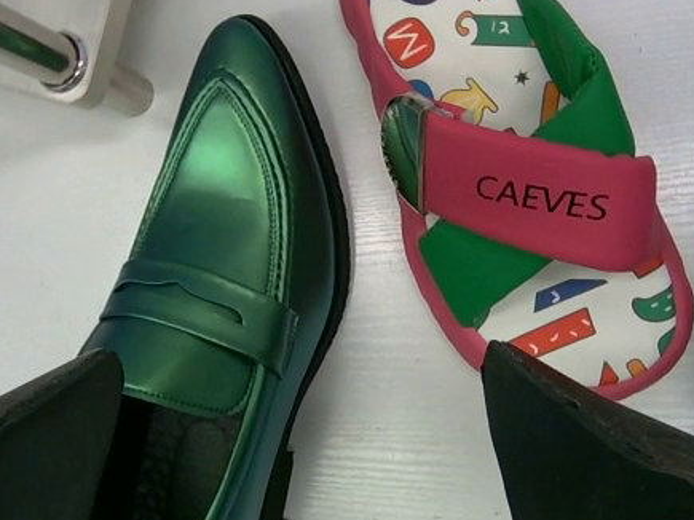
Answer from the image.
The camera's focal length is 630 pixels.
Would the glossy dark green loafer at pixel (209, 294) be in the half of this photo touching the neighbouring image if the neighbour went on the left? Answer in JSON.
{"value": "yes"}
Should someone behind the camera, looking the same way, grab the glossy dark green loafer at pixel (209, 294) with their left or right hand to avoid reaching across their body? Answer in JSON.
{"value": "left"}
